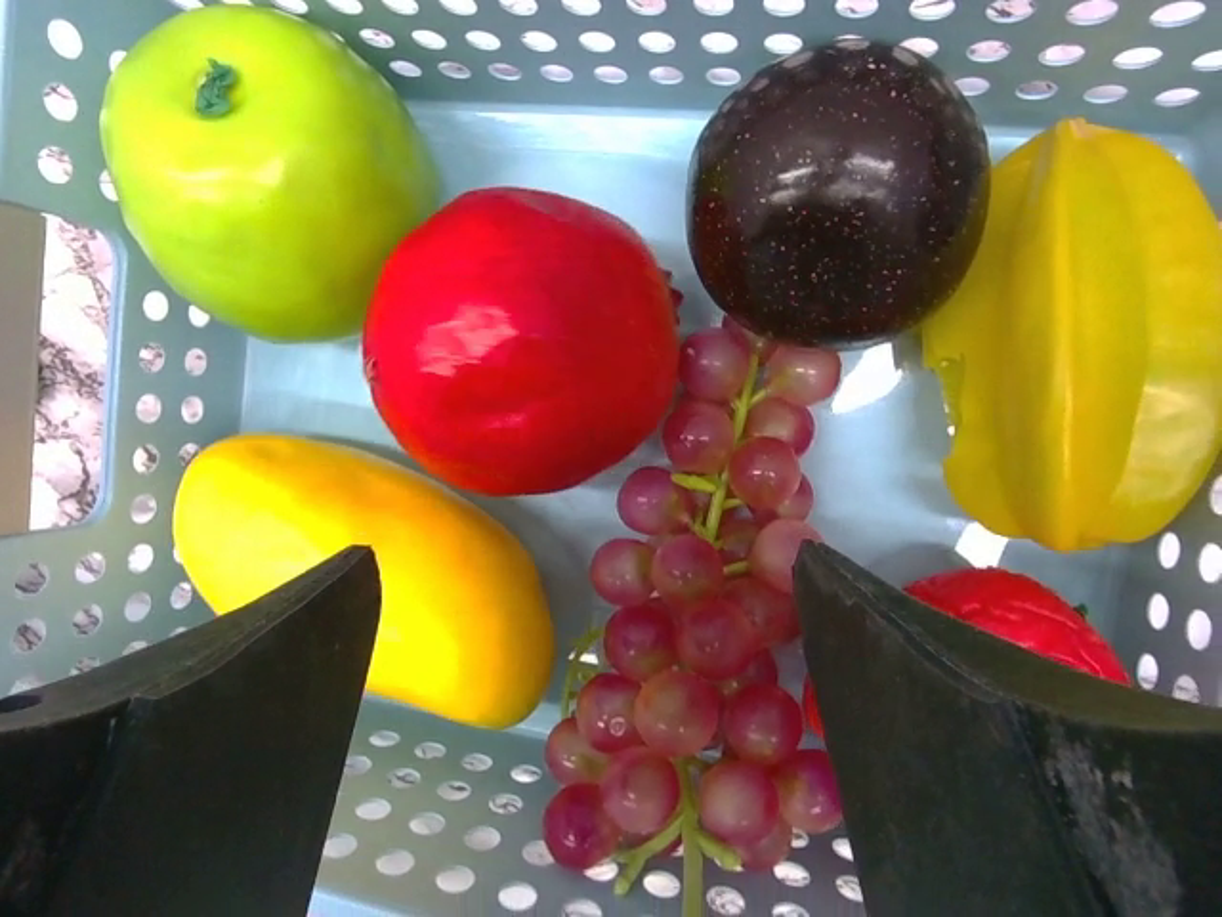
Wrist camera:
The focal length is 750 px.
Excluding the object nearer the right edge of the view, which one remains, the yellow fruit seen at (270, 505) or the dark plum? Answer: The yellow fruit
The yellow fruit seen at (270, 505) would fall on which page of a book spread, left or right, if the image is printed mirrored? Answer: Right
Reading the image line by line, starting at the top like a page of text, which of the dark plum or the yellow fruit seen at (270, 505) comes earlier? Answer: The dark plum
